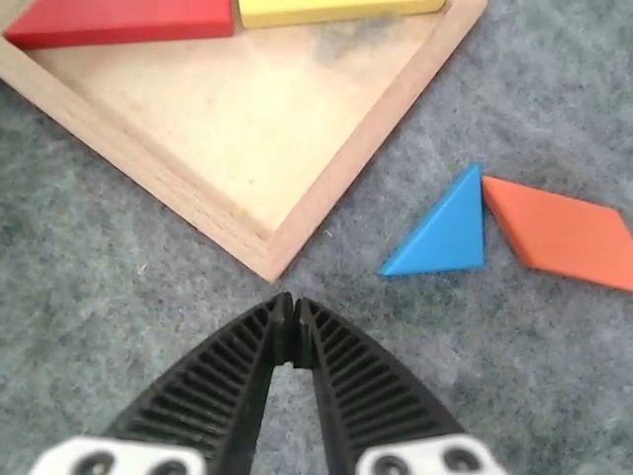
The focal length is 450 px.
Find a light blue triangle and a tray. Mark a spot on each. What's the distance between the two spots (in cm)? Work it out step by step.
Light blue triangle: pixel (446, 238), depth ≈ 14.8 cm
Tray: pixel (337, 189), depth ≈ 14.6 cm
Offset in the image plane ≈ 3.9 cm
Depth offset = 14.8 - 14.6 = 0.2 cm
Distance = √(offset in the image plane² + depth offset²) = √(3.9² + 0.2²) = 3.9 cm
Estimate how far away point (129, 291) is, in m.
0.147
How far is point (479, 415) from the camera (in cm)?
15.2
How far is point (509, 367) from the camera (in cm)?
15.4
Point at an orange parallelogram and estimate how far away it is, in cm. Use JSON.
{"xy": [559, 233], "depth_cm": 15.0}
